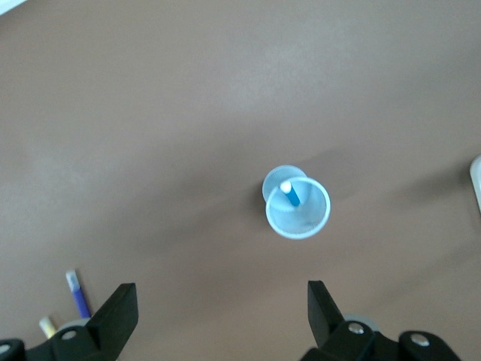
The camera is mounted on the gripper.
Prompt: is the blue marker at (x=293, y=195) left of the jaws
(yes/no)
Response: No.

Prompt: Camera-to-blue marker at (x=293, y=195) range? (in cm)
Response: 49 cm.

